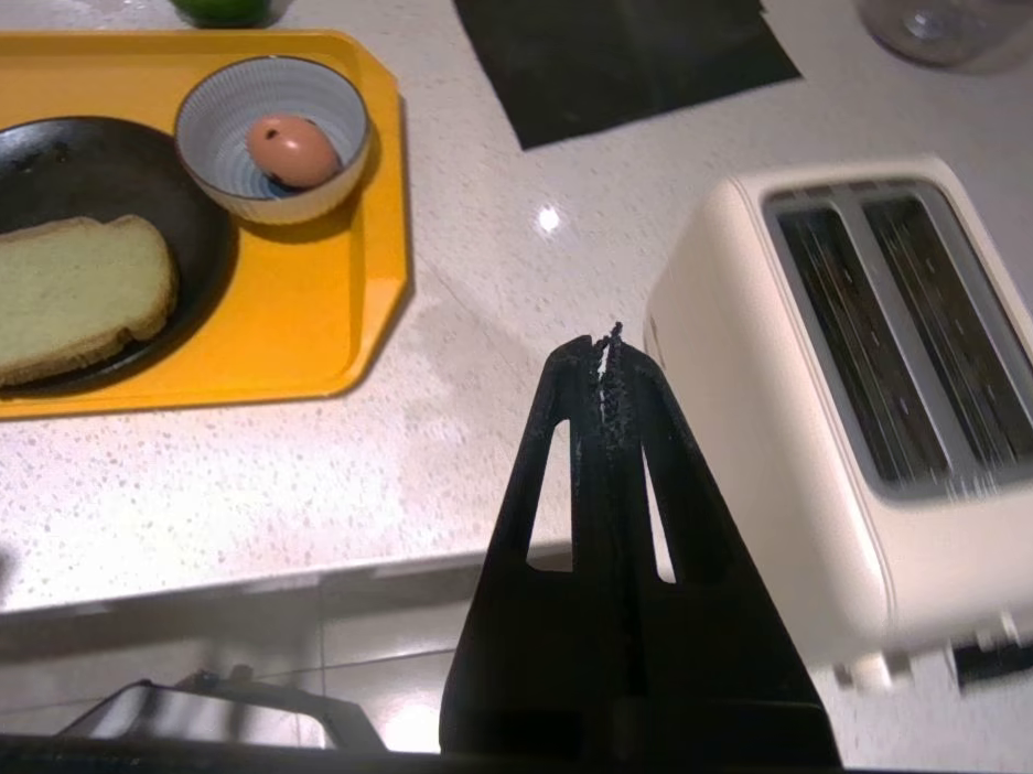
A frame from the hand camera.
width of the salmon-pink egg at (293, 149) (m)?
The true width of the salmon-pink egg at (293, 149) is 0.053 m.

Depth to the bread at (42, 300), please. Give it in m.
The z-distance from the camera to the bread at (42, 300) is 0.409 m.

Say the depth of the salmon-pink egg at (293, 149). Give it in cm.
From where the picture was taken, the salmon-pink egg at (293, 149) is about 44.0 cm away.

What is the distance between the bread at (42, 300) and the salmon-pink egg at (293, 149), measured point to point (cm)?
The estimated distance from the salmon-pink egg at (293, 149) to the bread at (42, 300) is 17.0 cm.

